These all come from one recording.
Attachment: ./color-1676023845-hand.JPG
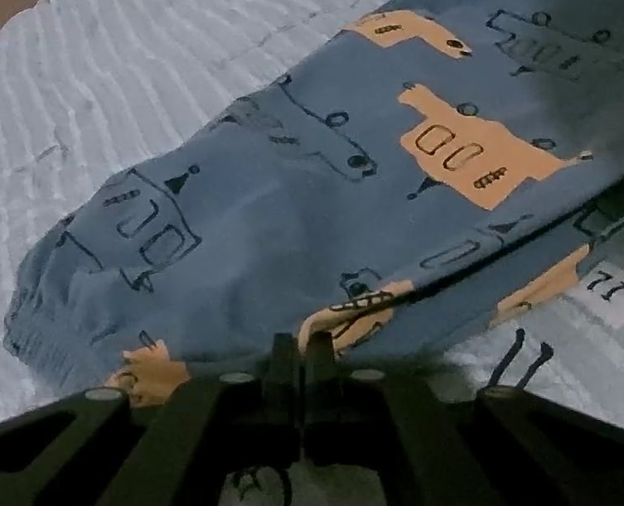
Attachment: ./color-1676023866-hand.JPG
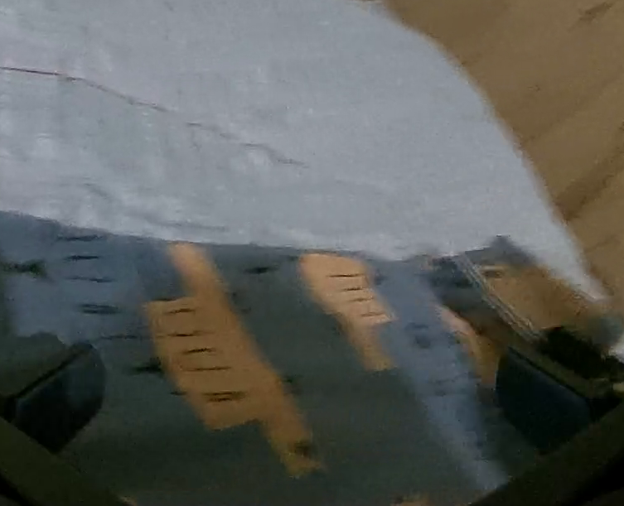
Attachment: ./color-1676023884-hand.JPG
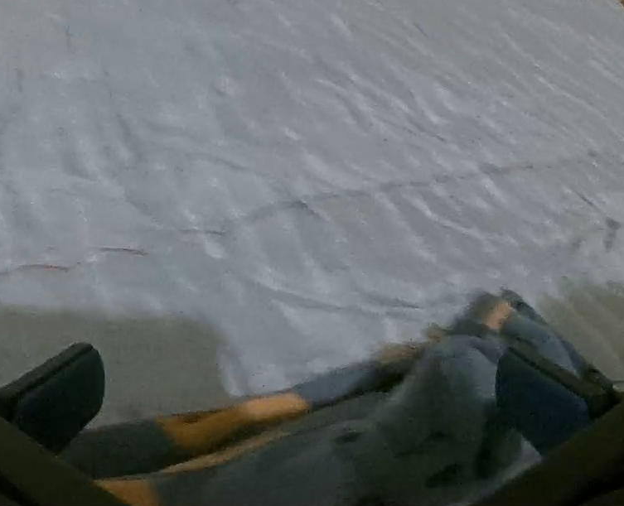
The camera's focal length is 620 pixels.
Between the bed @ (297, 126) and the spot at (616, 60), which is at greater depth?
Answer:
The spot at (616, 60)
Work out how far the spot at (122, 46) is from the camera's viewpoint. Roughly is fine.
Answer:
34 centimetres
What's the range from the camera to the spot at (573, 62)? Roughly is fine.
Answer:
47 centimetres
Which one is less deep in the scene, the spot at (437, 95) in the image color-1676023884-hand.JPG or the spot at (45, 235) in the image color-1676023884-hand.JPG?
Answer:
The spot at (45, 235) in the image color-1676023884-hand.JPG
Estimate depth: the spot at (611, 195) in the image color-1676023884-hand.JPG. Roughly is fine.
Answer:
35 centimetres
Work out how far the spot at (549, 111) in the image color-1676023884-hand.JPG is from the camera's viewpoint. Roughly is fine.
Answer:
40 centimetres
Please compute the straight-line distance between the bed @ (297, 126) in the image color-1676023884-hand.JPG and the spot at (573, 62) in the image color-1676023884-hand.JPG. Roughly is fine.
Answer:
29 centimetres
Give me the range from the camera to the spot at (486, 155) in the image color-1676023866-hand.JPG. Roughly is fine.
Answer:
59 centimetres
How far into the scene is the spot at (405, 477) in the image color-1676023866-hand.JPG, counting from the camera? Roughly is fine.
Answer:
23 centimetres
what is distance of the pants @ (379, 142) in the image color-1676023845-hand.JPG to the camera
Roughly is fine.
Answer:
25 centimetres
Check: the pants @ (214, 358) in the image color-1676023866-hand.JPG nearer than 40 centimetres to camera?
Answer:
Yes
